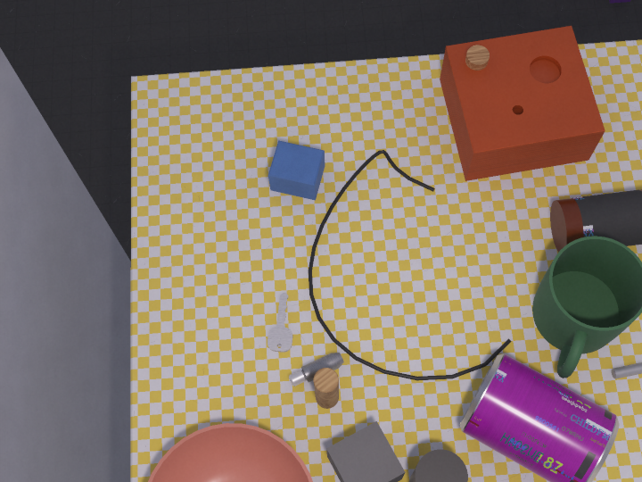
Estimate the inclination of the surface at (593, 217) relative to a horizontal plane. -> 9 degrees.
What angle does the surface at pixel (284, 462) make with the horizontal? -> 58 degrees.
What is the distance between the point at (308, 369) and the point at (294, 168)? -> 186 mm.
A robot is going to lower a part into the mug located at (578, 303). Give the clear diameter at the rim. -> 76 mm.
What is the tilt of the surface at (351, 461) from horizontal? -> 0 degrees.
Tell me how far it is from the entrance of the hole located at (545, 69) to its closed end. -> 8 mm.
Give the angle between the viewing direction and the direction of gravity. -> 21 degrees.
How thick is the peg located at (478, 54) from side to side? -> 21 mm.
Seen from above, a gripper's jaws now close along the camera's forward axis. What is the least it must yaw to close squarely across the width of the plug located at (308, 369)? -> 25 degrees.
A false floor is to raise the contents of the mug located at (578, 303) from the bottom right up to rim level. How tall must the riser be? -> 77 mm.
